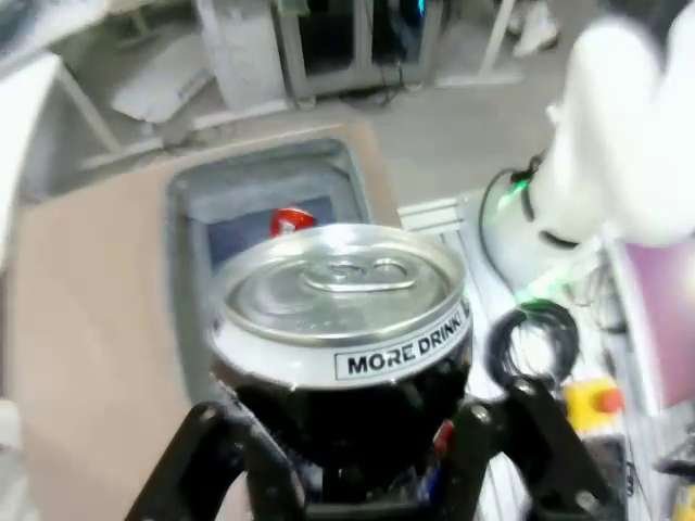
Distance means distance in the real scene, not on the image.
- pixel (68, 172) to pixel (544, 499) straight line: 2.10 m
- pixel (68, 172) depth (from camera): 1.54 m
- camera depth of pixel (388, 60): 1.48 m
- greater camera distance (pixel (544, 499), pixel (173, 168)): pixel (173, 168)
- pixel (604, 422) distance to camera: 0.47 m
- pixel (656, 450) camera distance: 0.46 m
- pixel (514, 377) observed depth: 0.54 m
